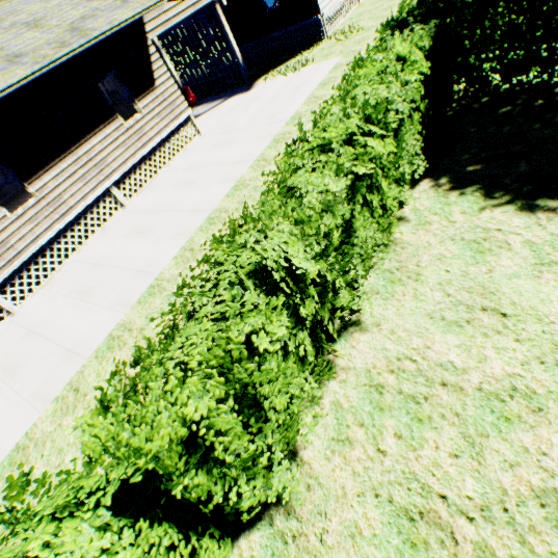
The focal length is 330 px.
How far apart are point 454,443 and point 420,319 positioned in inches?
66.7

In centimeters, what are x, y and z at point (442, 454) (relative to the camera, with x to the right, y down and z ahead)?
(179, 193, 354)

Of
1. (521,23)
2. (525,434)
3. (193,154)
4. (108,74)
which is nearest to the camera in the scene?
(525,434)

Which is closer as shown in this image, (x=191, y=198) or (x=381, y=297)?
(x=381, y=297)

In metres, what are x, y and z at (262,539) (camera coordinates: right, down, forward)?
(-0.18, 2.97, 3.72)

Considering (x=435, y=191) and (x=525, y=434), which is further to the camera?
(x=435, y=191)

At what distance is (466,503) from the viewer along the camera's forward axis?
3.19 metres

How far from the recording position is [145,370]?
353cm

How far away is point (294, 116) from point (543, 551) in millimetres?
12596

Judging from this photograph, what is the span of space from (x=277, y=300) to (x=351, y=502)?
8.00ft

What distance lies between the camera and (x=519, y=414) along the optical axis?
3487 millimetres

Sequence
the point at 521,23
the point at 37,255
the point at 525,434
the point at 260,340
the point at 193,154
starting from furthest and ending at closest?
the point at 193,154 > the point at 37,255 > the point at 521,23 > the point at 525,434 > the point at 260,340

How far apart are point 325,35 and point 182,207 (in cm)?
1384

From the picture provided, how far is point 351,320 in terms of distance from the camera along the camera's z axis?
5208 mm

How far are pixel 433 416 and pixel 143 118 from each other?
1386 centimetres

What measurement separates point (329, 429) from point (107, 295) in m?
7.16

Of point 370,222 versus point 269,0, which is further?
point 269,0

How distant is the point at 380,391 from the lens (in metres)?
4.28

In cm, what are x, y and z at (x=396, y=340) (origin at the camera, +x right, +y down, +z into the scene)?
(168, 88, 466)

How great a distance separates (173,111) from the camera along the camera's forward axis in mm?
13959

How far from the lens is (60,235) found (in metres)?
11.3

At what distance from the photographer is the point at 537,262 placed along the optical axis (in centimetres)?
456
